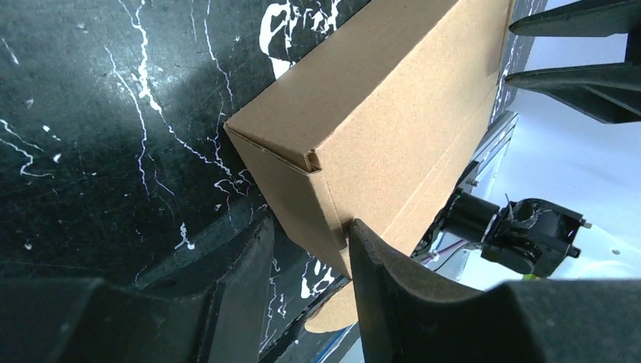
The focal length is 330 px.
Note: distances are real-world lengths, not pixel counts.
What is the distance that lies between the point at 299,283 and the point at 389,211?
103 mm

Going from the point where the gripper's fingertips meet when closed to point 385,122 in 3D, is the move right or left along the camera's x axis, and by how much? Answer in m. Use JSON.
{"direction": "right", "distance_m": 0.030}

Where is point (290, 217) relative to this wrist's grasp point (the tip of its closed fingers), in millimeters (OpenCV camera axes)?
(-9, -3, 2)

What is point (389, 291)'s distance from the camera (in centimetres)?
7.0

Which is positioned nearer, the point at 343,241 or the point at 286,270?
the point at 343,241

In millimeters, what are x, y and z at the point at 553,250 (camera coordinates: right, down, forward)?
(266, 74, 359)

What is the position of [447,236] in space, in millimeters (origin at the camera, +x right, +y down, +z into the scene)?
(220, 85, 537)

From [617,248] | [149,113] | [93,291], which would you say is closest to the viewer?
[93,291]

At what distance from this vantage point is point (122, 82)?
0.334ft

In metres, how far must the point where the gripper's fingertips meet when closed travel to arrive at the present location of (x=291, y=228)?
0.017

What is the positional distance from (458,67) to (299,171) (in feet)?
0.374

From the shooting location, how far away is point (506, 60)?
0.431 meters

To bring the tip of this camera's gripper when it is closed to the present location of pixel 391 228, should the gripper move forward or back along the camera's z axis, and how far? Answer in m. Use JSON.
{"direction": "forward", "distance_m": 0.031}

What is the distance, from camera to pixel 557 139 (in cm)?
59.1

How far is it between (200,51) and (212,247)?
3.52 inches

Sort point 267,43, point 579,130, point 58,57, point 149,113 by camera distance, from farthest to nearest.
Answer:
1. point 579,130
2. point 267,43
3. point 149,113
4. point 58,57

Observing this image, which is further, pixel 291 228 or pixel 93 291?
pixel 291 228

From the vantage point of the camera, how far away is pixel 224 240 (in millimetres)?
163

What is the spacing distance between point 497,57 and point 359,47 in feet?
0.431

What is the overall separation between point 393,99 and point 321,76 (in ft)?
0.100

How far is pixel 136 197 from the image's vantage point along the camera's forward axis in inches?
4.72

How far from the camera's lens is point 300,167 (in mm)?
108

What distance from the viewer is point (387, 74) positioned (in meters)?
0.118

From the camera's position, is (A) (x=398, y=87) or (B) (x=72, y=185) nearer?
(B) (x=72, y=185)

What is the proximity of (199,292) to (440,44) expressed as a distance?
0.447 ft

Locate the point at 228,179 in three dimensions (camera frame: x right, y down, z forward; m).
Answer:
(-0.039, -0.002, 0.150)

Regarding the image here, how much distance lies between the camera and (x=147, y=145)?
0.379ft
